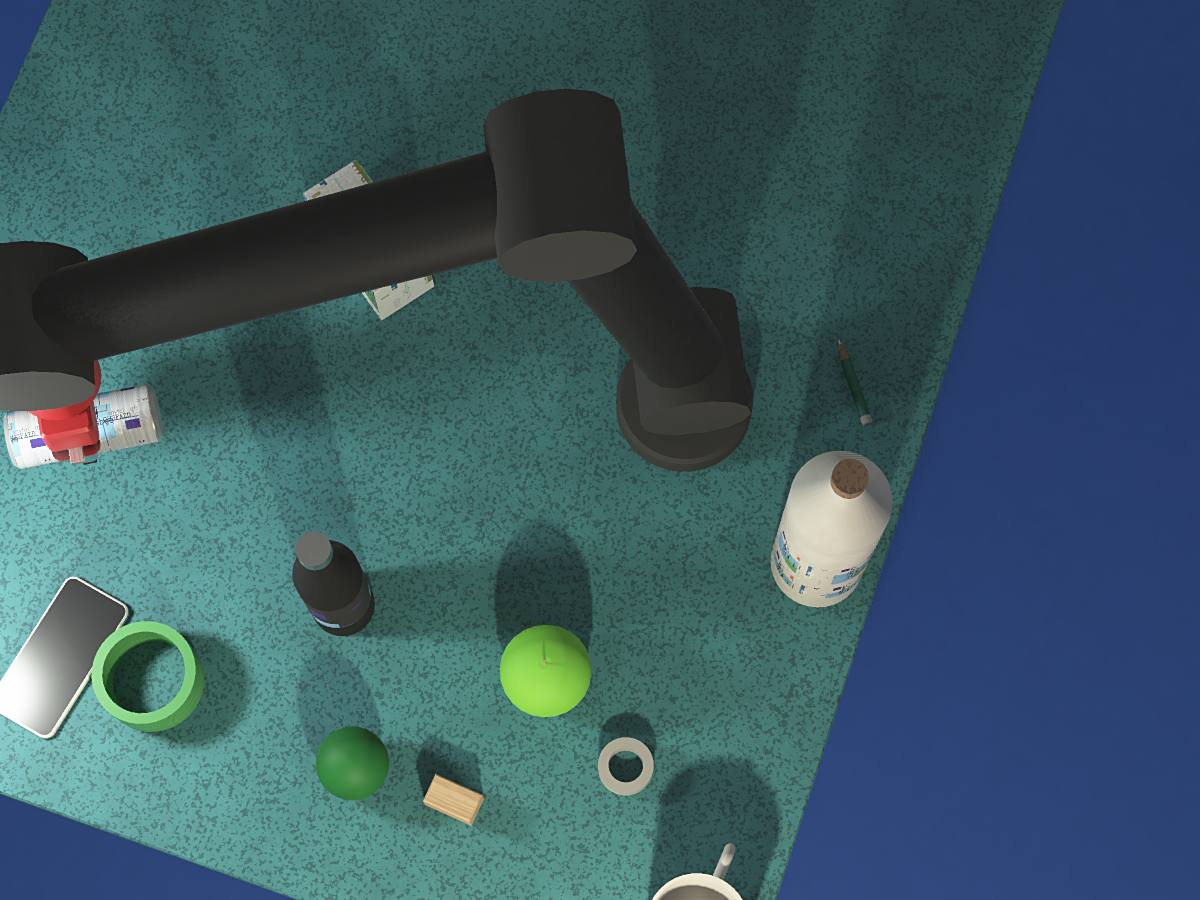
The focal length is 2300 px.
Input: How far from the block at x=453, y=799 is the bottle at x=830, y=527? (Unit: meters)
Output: The distance is about 0.44 meters.
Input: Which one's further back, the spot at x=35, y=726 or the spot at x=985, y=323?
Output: The spot at x=985, y=323 is the farther one.
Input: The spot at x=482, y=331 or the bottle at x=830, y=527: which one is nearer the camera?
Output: The bottle at x=830, y=527 is closest.
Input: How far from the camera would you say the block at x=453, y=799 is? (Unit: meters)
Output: Maybe 2.09 meters.
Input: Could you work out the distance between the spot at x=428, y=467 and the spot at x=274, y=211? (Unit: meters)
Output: Somewhere around 0.53 meters.
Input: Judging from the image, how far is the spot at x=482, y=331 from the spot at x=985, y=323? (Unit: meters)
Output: approx 1.15 meters
